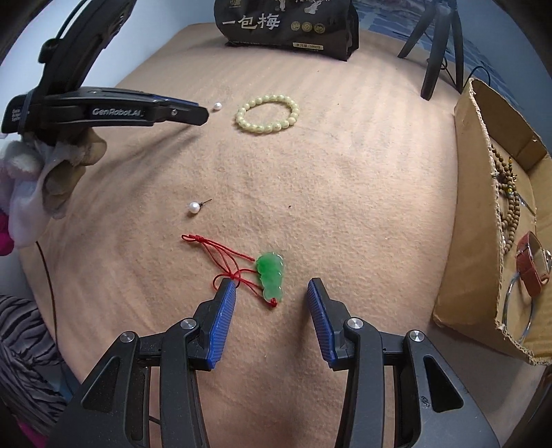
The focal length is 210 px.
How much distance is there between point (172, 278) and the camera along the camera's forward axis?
14.3cm

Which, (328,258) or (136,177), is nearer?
(328,258)

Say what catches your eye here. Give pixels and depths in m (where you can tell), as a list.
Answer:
- red cord (221,250)
- tan blanket (345,193): 0.145 m
- cardboard box (480,214)
- pearl earring (194,207): 0.152 m
- green jade pendant (271,274): 0.132 m
- thin metal bangle (518,310)

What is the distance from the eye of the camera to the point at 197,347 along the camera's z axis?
0.209ft

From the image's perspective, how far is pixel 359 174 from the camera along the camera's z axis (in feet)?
0.488

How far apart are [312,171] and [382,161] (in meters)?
0.061

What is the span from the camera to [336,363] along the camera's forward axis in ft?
0.200

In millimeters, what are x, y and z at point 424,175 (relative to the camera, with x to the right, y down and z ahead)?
(128, -45, 141)

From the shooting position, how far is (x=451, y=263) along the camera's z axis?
0.351ft

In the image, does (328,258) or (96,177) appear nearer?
(328,258)

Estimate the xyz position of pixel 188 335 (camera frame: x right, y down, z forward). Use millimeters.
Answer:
(-31, 39, 67)

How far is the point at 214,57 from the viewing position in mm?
263

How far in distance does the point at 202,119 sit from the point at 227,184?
75 mm

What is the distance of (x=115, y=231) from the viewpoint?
168mm

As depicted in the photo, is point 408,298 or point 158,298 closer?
point 408,298

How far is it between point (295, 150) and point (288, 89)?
9.6 centimetres

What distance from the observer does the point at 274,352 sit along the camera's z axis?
0.383 ft

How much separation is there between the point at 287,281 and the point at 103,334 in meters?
0.183
